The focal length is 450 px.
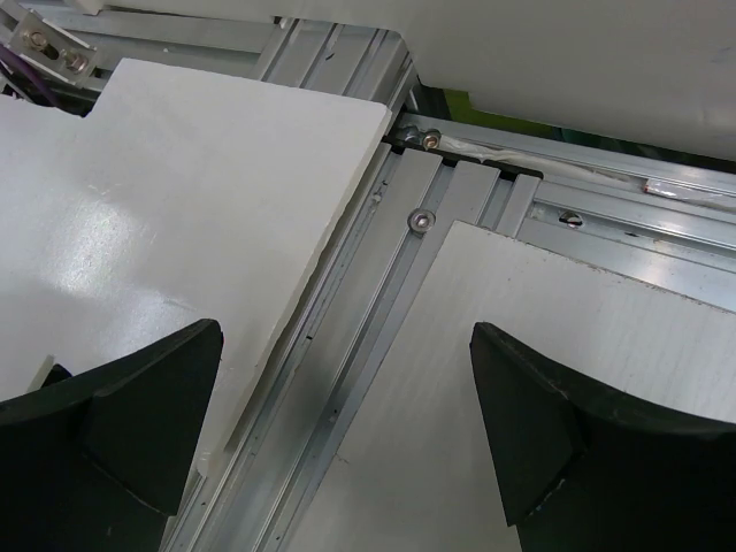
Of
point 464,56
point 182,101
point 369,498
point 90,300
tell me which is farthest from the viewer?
point 182,101

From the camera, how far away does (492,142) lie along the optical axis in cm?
24.7

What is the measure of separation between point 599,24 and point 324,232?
13.7 cm

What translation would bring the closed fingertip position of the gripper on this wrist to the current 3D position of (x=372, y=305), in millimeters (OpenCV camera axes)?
(11, -5, 56)

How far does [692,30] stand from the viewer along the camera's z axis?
0.156 metres

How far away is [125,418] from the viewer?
9.2 centimetres

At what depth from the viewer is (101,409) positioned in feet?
0.274

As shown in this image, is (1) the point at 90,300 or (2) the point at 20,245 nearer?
(1) the point at 90,300

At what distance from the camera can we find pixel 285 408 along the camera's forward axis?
0.202m

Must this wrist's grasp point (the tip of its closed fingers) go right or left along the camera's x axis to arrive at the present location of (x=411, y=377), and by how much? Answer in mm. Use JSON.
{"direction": "right", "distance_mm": 25}

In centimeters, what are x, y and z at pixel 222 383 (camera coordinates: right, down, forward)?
(-6.0, 4.5, 19.8)

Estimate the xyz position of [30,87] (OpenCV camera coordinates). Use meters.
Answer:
(-0.249, -0.146, 0.338)

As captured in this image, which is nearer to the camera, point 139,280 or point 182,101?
point 139,280

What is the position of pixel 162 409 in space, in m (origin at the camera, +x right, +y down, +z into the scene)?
(-0.048, 0.031, 0.109)

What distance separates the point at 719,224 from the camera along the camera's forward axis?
17.3cm

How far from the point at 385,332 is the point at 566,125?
0.489ft

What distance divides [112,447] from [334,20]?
0.235m

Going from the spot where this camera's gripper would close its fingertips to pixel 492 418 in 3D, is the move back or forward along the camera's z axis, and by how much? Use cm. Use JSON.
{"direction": "back", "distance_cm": 2.5}

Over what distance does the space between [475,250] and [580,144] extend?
10.8cm

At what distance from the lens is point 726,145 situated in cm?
19.8

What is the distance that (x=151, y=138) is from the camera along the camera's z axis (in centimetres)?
27.5

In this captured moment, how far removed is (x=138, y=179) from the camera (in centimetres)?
26.8

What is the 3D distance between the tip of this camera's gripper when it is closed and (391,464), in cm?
5.8

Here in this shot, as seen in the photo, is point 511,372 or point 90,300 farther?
point 90,300

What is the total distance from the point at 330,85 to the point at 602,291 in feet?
0.550

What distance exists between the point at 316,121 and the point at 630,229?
0.153m

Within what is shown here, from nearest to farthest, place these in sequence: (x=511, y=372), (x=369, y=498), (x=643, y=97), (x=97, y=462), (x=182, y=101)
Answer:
(x=97, y=462), (x=511, y=372), (x=369, y=498), (x=643, y=97), (x=182, y=101)
